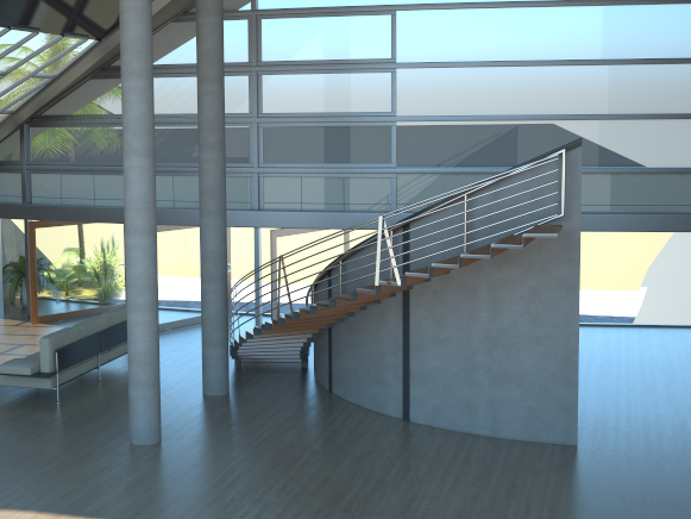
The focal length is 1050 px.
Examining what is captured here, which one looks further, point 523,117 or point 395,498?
point 523,117

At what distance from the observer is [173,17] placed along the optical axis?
1855 centimetres

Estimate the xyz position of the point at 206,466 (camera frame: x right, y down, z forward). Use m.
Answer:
(-1.57, 2.33, 11.96)

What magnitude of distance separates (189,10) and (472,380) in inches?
359

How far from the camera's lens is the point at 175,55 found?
18698 mm

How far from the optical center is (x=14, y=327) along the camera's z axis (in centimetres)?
1967

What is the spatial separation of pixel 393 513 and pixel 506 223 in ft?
12.7

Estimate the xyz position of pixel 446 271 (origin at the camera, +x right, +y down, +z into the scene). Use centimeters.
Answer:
(122, 15, 1286)

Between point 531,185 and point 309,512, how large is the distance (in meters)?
4.62

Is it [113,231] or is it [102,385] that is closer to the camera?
[102,385]

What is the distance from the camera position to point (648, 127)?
57.5 feet

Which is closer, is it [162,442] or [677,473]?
[677,473]

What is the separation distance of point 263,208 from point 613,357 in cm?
640

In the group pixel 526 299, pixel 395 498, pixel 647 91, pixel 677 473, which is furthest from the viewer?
pixel 647 91

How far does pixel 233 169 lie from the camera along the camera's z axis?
18608 mm

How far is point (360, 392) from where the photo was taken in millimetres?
14357

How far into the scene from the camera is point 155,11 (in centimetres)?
1734

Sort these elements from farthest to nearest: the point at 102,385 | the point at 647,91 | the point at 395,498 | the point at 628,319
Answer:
the point at 628,319
the point at 647,91
the point at 102,385
the point at 395,498

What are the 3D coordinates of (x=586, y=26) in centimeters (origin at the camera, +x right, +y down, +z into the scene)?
(396, -382, 1737)

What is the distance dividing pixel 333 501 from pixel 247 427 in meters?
2.77

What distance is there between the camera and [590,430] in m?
13.4

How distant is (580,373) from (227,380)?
5377 mm

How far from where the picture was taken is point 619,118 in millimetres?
17455
